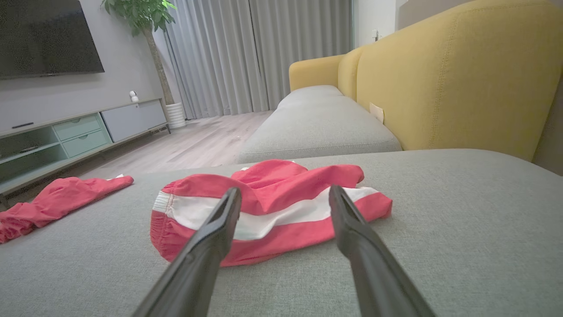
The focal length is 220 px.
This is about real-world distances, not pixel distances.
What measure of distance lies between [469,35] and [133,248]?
781mm

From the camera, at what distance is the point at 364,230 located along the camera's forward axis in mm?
77

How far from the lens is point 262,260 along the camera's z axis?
0.239 metres

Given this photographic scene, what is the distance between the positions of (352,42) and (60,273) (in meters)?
4.042

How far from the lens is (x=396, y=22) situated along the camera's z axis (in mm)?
1540

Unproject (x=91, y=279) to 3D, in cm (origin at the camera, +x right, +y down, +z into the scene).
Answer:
(-23.2, 12.6, 25.4)

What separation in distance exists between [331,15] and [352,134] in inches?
135.63

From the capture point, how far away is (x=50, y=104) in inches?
77.99

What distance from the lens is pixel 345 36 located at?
332.7 centimetres

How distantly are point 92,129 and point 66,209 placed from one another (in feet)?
7.161

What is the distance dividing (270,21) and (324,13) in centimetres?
84.2

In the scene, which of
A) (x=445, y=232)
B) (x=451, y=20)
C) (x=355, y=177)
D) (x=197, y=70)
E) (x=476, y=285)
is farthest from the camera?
(x=197, y=70)

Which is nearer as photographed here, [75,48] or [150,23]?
[75,48]

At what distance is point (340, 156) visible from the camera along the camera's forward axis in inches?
19.37

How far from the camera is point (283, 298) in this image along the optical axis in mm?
203

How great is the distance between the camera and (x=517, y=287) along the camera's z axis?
17.7 centimetres

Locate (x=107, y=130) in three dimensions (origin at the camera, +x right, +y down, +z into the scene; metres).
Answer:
(-1.775, -0.468, 2.158)

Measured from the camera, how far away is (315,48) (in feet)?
11.306

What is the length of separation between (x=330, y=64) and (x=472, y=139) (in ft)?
8.155

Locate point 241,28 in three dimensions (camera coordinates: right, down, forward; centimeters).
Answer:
(-64.4, -236.2, 343.0)

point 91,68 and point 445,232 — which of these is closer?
point 445,232

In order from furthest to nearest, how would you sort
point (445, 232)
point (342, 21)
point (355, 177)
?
1. point (342, 21)
2. point (355, 177)
3. point (445, 232)

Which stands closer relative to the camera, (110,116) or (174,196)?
(174,196)
